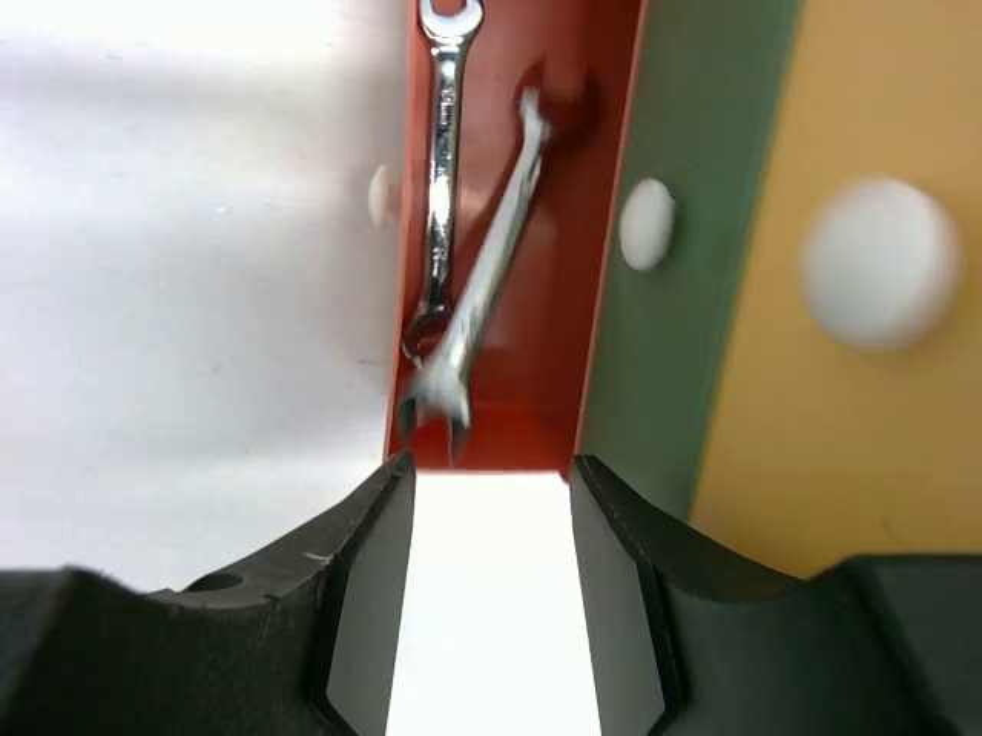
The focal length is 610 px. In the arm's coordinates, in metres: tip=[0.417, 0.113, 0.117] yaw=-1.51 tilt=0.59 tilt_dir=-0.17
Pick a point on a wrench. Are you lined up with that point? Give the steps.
Wrench: pixel (434, 310)
Spot straight below the gripper: (448, 348)
Error right in the picture ≈ -0.007 m
Error up in the picture ≈ 0.021 m
Picture right, in the arm's axes = (cos(yaw), sin(yaw)) = (cos(-1.51), sin(-1.51)) = (0.061, -0.998)
Picture up, in the arm's axes = (-sin(yaw), cos(yaw)) = (0.998, 0.061)
Move = error right * picture right + error up * picture up = -0.007 * (0.061, -0.998) + 0.021 * (0.998, 0.061) = (0.021, 0.008) m
New position = tip + move = (0.417, 0.113) + (0.021, 0.008) = (0.438, 0.121) m
Length of the move = sqrt(0.021^2 + 0.008^2) = 0.022 m
Lined up (within 0.02 m)? 0.022 >= 0.02, so no
